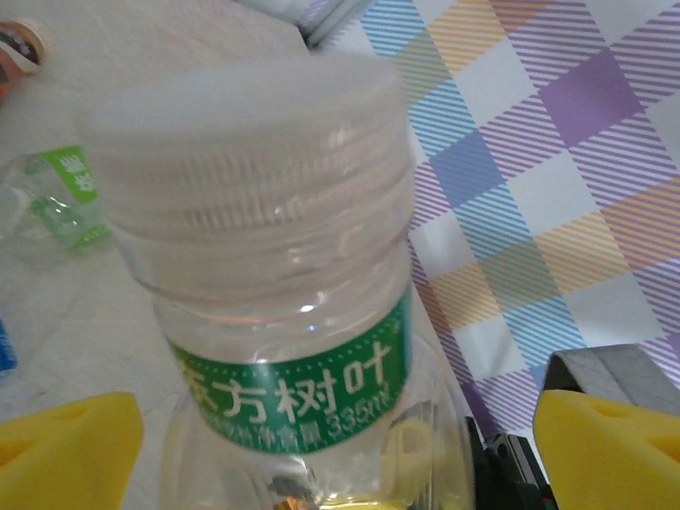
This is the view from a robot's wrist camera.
Prompt: To approach the bottle at 50,207 from its side facing toward the gripper, should you come in from the right or left, in the camera's view?
Response: right

Prompt: Turning the photo 90 degrees so its left edge becomes the bottom, would the bottle at 50,207 be above or below the gripper?
Response: below

